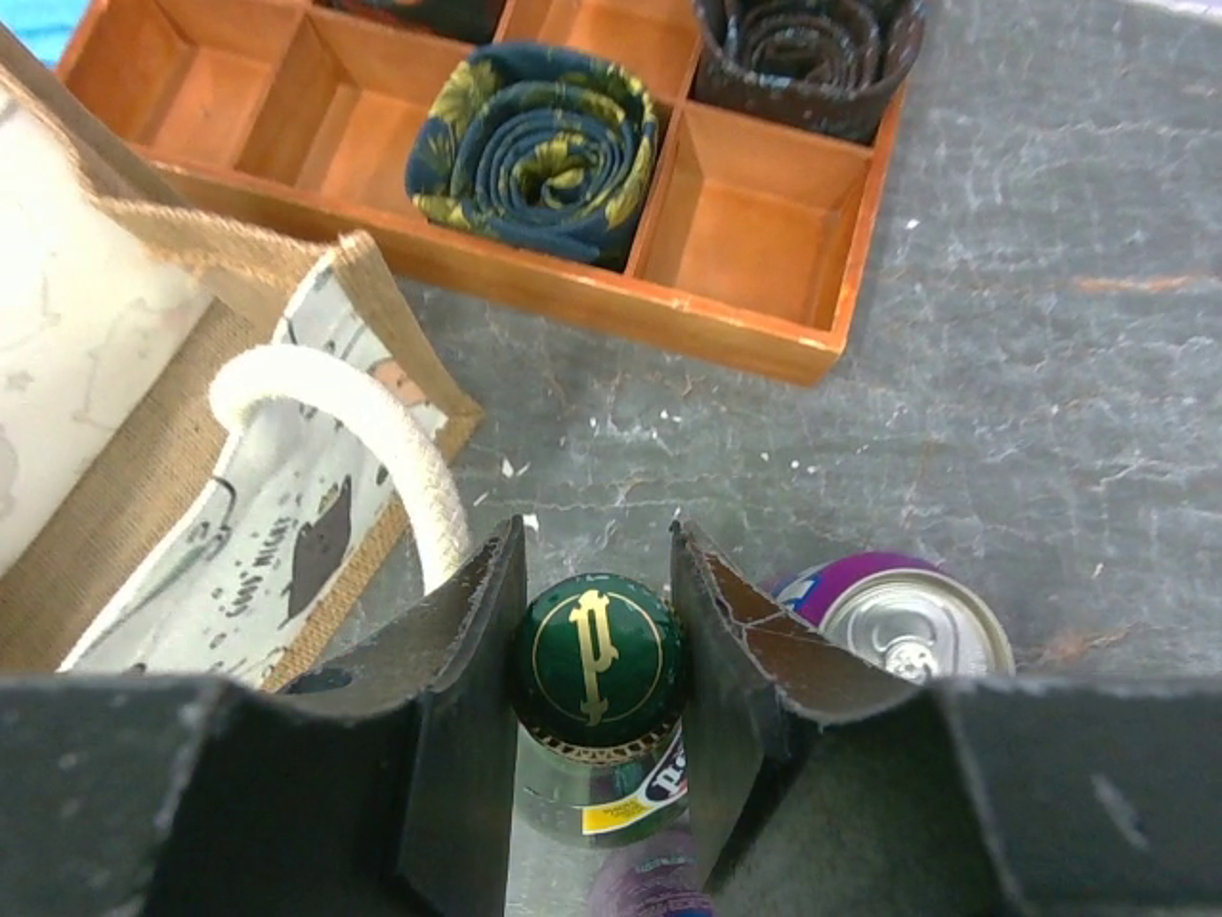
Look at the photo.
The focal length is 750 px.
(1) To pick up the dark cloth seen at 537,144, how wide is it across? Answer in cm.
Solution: It's about 8.9 cm across.
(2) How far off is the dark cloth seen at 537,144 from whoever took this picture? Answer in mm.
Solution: The dark cloth seen at 537,144 sits about 313 mm away.
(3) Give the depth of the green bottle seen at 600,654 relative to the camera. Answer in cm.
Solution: 11.4 cm or so.
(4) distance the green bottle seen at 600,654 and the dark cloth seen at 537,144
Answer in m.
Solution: 0.259 m or so.
